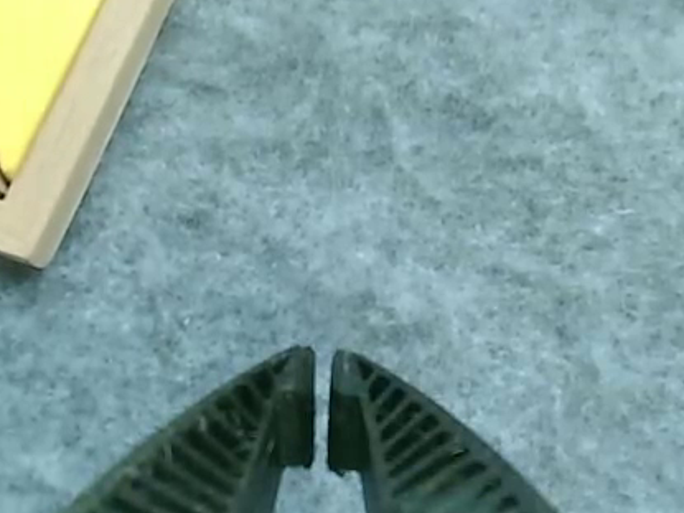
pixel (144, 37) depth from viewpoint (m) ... 0.157
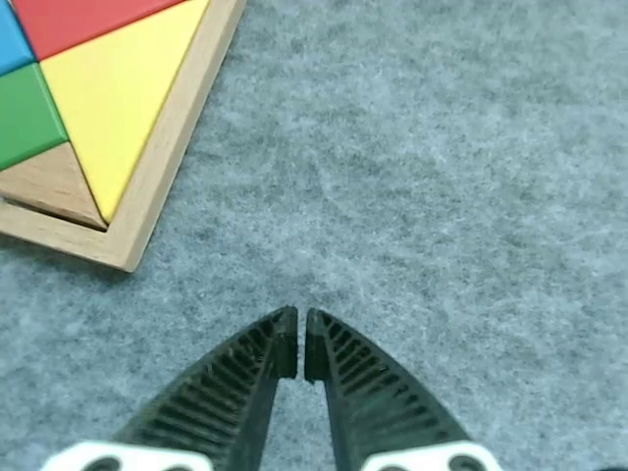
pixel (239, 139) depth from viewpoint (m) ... 0.161
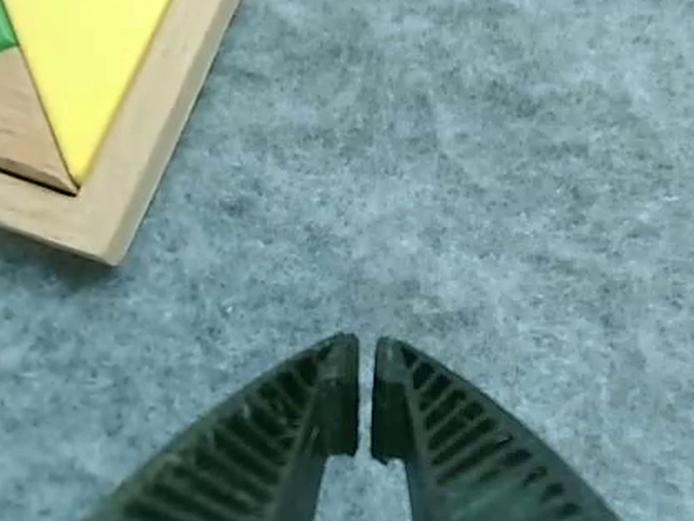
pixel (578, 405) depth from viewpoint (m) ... 0.141
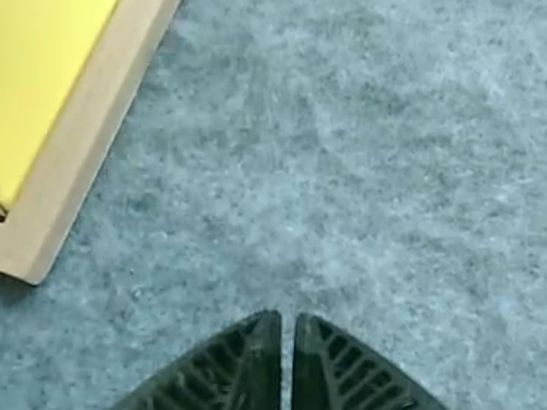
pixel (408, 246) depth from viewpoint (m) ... 0.147
